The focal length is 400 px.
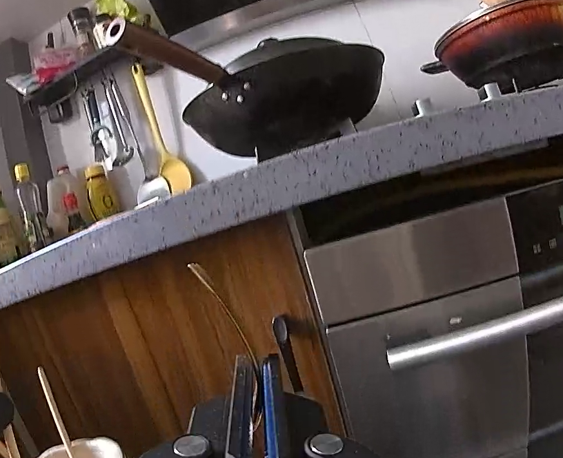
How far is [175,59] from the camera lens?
1.379 feet

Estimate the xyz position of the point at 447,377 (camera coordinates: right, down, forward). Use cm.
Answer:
(16.9, 14.4, 35.4)

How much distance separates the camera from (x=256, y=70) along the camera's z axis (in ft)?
1.687

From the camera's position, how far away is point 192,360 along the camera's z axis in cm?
39.4

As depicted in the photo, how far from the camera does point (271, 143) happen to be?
613 mm

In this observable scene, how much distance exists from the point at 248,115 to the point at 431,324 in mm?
378

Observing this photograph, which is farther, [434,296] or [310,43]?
[310,43]

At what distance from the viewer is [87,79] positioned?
922 mm

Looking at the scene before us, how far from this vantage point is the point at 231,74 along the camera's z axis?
1.652 feet

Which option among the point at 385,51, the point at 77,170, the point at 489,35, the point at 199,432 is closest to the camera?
the point at 199,432

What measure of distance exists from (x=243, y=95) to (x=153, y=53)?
16.5 cm

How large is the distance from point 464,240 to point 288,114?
1.083ft

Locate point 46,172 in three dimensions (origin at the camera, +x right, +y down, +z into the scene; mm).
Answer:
(-671, -181, 998)

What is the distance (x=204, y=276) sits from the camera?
0.381m

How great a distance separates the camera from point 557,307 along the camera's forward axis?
290mm

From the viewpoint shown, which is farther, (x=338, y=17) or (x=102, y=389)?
(x=338, y=17)

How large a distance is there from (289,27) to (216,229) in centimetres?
75.2

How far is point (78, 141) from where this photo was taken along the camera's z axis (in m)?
1.001

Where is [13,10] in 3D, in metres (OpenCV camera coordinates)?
(-0.737, -0.655, 0.816)

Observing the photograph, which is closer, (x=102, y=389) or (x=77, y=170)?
(x=102, y=389)

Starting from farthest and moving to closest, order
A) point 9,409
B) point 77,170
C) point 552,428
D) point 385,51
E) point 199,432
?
1. point 77,170
2. point 385,51
3. point 552,428
4. point 9,409
5. point 199,432

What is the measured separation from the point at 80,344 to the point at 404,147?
410 mm

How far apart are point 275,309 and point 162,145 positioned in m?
0.699
